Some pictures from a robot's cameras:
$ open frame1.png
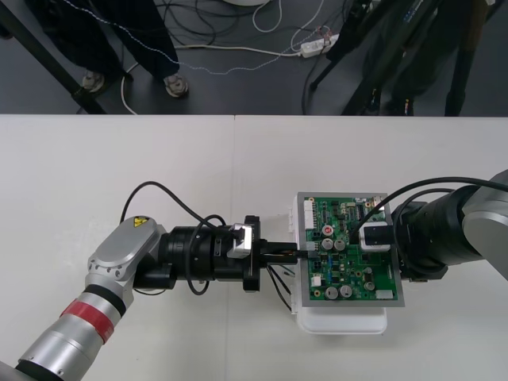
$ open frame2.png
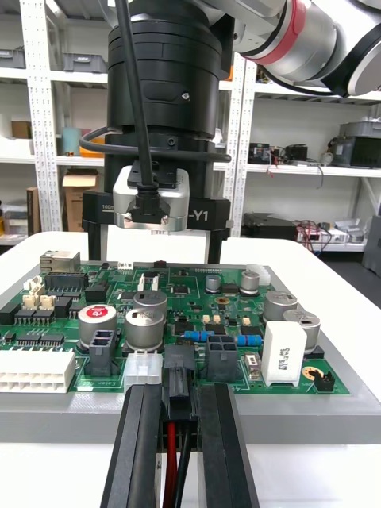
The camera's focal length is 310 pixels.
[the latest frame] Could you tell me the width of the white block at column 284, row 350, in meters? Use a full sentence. The width across the white block at column 284, row 350 works out to 0.019 meters.
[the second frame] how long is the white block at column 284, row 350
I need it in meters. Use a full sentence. The maximum extent of the white block at column 284, row 350 is roughly 0.028 meters.
